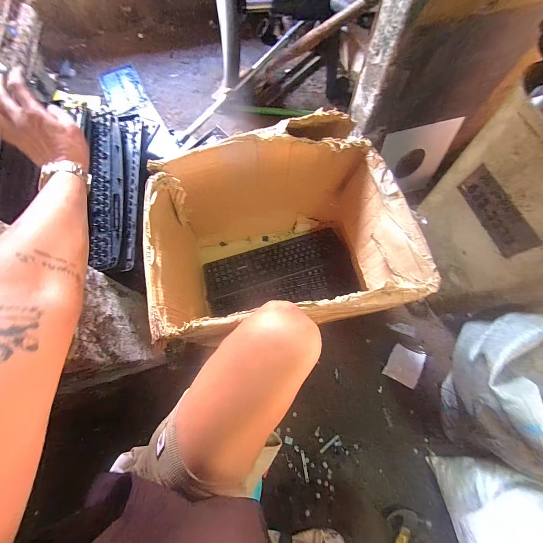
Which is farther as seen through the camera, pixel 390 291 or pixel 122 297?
pixel 122 297

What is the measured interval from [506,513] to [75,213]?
96.1cm

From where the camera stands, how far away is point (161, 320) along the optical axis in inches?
15.56

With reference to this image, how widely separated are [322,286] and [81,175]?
2.040 ft

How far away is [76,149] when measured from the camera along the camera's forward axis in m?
0.378

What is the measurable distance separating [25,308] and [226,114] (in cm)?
98.3

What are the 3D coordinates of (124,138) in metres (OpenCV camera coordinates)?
(-0.377, -0.341, 0.642)

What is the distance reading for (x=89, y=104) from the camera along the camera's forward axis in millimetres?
956

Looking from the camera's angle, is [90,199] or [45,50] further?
[45,50]

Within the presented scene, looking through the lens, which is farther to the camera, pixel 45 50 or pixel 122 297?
pixel 45 50

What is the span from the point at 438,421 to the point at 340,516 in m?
0.341

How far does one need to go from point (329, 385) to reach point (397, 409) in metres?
0.187

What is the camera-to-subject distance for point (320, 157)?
1.933 feet

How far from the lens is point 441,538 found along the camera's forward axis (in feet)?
1.840

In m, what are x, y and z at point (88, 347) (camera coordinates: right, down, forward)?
(-0.311, 0.130, 0.416)

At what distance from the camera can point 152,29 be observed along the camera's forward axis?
3.448 ft

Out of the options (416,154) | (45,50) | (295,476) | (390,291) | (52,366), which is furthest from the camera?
(45,50)

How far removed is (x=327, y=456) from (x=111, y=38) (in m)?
1.688

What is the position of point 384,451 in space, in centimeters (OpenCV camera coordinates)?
(29.6, 47.6, 66.5)

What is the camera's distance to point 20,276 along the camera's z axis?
22.6 centimetres

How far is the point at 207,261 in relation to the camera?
2.570 ft

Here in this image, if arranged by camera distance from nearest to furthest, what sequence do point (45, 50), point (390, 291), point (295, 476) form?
point (390, 291) → point (295, 476) → point (45, 50)

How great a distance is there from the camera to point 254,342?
0.301 meters
